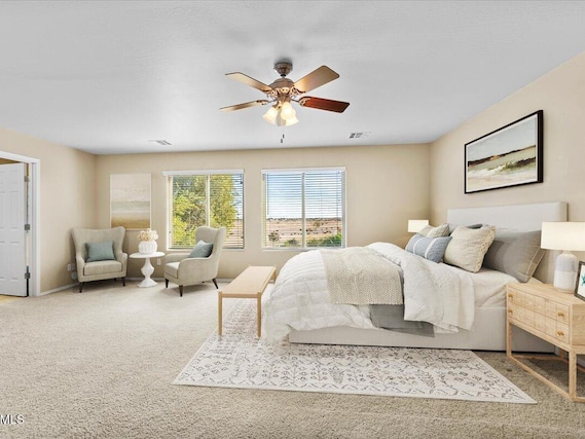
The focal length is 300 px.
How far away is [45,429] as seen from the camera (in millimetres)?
1663

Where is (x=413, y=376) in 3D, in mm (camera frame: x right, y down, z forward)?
(907, 1183, 2312)

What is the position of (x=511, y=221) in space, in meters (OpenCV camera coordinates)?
(2.25, 0.02, 3.23)

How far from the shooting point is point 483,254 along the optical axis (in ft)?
9.76

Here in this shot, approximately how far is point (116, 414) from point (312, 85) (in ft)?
8.56

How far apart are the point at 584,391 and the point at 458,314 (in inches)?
33.3

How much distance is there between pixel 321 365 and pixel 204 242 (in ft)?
11.2

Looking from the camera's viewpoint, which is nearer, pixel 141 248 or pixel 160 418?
pixel 160 418

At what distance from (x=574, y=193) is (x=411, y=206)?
2922 mm

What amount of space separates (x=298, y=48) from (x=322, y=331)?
239 cm

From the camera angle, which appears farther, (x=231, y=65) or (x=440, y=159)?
(x=440, y=159)

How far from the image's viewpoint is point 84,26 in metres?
1.93

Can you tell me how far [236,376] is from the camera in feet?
7.42

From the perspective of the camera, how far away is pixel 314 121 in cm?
412

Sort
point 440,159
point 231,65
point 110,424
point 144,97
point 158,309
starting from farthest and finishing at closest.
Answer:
point 440,159, point 158,309, point 144,97, point 231,65, point 110,424

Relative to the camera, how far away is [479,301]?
2.73 meters

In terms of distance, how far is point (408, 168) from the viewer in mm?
5496

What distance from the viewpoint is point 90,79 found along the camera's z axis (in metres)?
2.69

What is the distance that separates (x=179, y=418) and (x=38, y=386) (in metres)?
1.17

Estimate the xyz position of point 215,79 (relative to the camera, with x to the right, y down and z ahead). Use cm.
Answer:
(-72, -130, 277)

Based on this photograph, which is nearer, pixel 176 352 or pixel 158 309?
pixel 176 352

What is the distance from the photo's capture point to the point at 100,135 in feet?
14.6

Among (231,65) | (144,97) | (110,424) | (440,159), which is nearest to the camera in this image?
(110,424)
